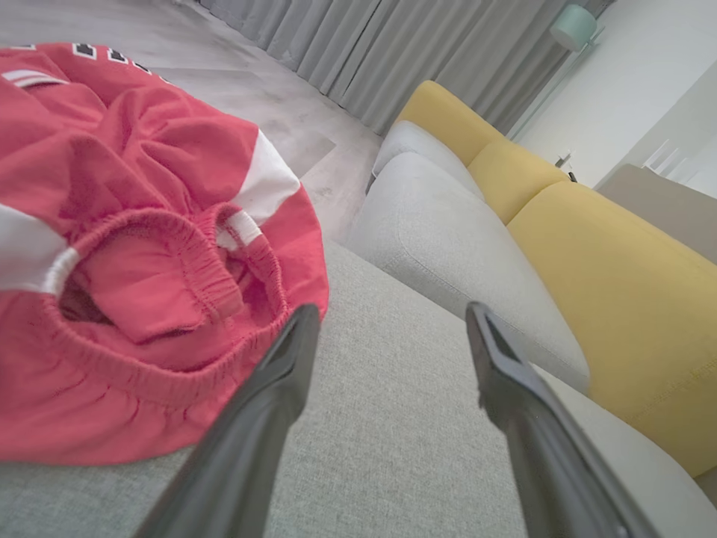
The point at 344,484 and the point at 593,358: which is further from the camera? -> point at 593,358
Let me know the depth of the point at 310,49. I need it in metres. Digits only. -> 3.27
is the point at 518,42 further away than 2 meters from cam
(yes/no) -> yes
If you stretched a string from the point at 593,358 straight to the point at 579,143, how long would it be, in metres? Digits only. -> 1.76
